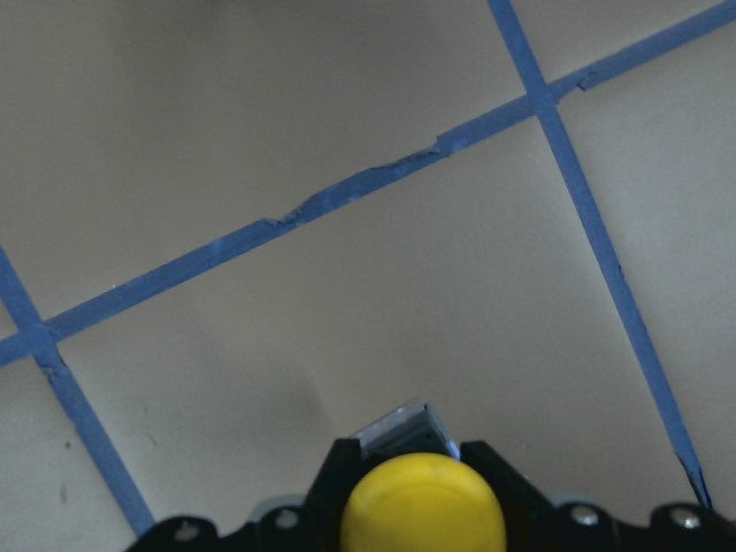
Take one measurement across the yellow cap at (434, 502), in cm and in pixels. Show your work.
Actual span ≈ 3.5 cm
Endpoints: (347, 502), (497, 502)
Span in the image = 497 − 347 = 150 px
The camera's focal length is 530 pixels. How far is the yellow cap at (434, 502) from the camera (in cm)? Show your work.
Distance = focal length × actual span / span in the image = 530 × 3.5 / 150 = 12.4 cm
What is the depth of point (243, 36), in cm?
21.8
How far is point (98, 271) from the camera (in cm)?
21.6
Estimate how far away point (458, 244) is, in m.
0.24
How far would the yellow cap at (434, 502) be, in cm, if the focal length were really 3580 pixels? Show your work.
Distance = focal length × actual span / span in the image = 3580 × 3.5 / 150 = 83.5 cm
